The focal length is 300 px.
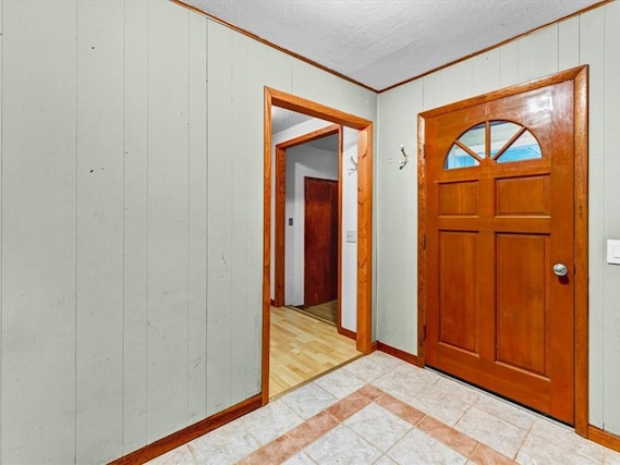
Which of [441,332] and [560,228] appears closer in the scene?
[560,228]

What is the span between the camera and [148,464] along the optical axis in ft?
4.98

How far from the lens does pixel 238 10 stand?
1.68m

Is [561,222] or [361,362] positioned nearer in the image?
[561,222]

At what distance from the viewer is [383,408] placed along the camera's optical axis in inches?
77.0

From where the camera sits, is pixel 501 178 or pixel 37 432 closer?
pixel 37 432

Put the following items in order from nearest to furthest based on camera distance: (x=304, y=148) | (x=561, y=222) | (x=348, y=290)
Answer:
(x=561, y=222)
(x=348, y=290)
(x=304, y=148)

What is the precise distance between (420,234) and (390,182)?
1.79 feet

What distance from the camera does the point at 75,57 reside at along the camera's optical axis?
1324 mm

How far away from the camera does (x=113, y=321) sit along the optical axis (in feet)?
4.73

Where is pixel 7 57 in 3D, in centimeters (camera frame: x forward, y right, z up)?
(118, -119, 69)

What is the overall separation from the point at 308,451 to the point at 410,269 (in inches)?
60.5

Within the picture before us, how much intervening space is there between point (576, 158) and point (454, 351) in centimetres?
148

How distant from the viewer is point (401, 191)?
263cm

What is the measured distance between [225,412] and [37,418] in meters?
0.89

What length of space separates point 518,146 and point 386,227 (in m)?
1.13

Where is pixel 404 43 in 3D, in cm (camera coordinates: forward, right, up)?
(201, 62, 125)

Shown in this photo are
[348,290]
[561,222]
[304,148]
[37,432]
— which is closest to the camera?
[37,432]

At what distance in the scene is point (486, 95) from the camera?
82.6 inches

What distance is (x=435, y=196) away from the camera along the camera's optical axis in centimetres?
240

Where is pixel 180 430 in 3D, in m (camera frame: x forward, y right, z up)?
(1.64, -0.70, -1.07)

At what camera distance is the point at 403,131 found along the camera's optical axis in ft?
8.54

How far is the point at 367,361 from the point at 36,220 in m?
2.43
